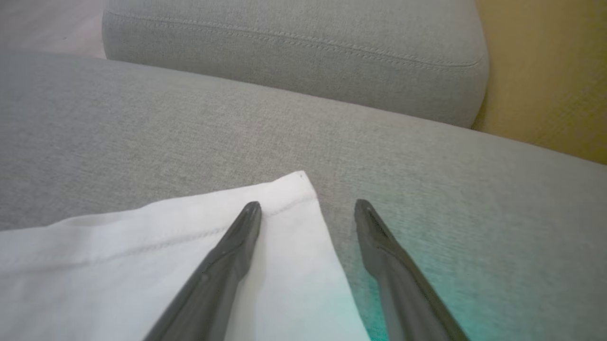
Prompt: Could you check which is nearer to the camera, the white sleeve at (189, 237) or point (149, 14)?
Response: The white sleeve at (189, 237).

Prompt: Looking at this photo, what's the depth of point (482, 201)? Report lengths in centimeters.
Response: 12.6 cm.

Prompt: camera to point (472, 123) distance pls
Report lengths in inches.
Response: 12.7 in.

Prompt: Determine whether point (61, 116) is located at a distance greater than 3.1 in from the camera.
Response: Yes.

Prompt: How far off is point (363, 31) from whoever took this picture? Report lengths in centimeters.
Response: 26.6 cm.

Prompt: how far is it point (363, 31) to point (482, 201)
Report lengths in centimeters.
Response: 23.7 cm.

